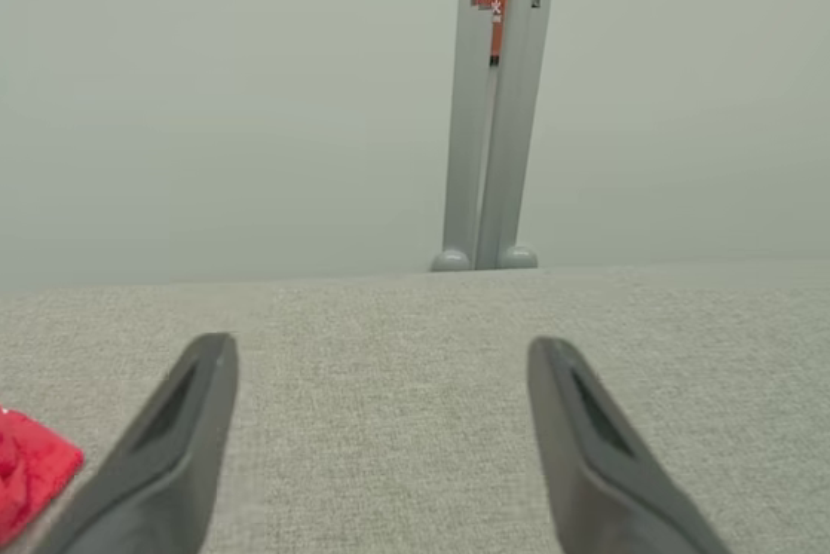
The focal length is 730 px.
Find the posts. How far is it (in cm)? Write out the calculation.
Pixel: (501, 106)
Edges: (455, 36), (545, 44)
Size in the image = √((545 − 455)² + (44 − 36)²) = 90 px
Physical size ≈ 8.1 cm
Distance = focal length × physical size ÷ size in the image = 730 × 8.1 ÷ 90 = 65.7 cm
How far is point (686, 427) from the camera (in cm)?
27.9
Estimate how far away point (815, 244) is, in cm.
76.7
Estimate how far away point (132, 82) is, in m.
0.612
